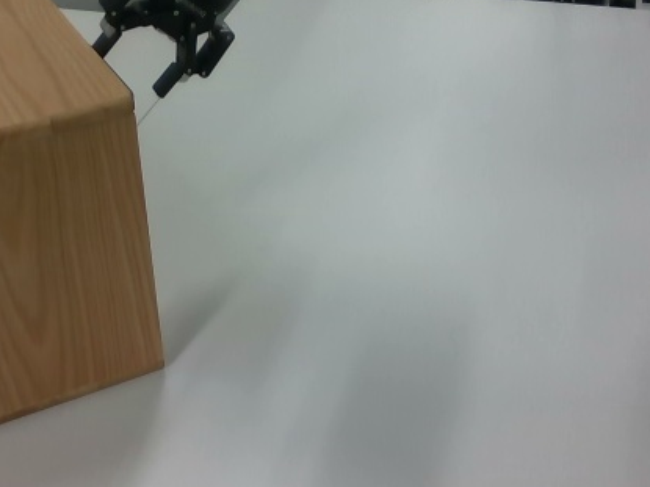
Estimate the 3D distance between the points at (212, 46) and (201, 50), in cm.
2.0
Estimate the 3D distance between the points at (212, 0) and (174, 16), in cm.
4.4
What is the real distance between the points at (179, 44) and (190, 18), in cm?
4.7
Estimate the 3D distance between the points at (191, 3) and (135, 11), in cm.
5.9
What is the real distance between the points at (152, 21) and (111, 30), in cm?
4.3
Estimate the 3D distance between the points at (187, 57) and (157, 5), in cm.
7.5
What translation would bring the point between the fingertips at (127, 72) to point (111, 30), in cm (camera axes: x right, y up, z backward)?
-1.2, 3.4, 5.0
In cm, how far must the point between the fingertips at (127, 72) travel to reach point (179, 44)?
6.4
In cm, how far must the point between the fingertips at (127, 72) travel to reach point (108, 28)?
6.5
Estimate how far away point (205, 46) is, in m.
1.042
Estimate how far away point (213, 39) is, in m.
1.030
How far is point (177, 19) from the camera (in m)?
0.988
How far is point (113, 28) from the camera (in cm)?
97.3
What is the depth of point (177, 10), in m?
0.971
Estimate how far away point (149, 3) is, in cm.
98.2
